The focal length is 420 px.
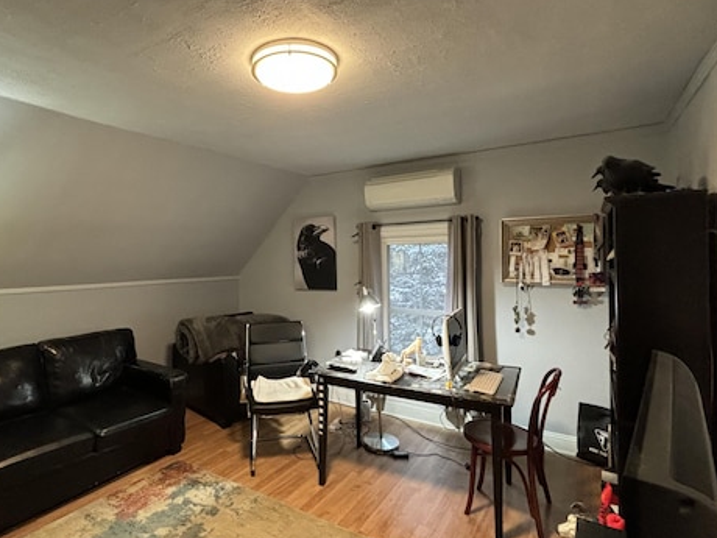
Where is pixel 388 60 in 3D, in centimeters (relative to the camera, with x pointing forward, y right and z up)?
(186, 12, 93)

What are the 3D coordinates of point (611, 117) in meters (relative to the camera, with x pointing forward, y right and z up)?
(2.94, 1.61, 0.99)

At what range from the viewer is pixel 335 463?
318cm

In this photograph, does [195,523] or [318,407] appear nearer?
[195,523]

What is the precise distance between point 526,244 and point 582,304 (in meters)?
0.59

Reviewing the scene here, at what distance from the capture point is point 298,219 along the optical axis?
4.59 m

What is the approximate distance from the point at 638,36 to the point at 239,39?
1.60 meters

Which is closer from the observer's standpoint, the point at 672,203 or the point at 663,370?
the point at 663,370

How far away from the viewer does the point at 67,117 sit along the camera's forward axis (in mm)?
2264

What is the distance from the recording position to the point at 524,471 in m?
3.16

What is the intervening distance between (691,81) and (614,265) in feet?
3.87

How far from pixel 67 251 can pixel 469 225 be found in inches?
131

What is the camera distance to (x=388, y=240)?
4.06 meters

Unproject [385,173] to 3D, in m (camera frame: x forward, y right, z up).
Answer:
(4.00, 0.23, 0.91)

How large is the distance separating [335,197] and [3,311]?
122 inches

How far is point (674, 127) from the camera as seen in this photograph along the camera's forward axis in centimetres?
296

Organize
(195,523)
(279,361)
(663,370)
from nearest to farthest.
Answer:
1. (663,370)
2. (195,523)
3. (279,361)

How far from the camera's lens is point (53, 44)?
4.91 feet

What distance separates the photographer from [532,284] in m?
3.50

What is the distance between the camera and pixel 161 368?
3.29m

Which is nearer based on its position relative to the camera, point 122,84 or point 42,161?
point 122,84

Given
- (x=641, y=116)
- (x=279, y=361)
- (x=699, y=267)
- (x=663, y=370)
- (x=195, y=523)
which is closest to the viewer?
(x=663, y=370)

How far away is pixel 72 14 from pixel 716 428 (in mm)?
2943
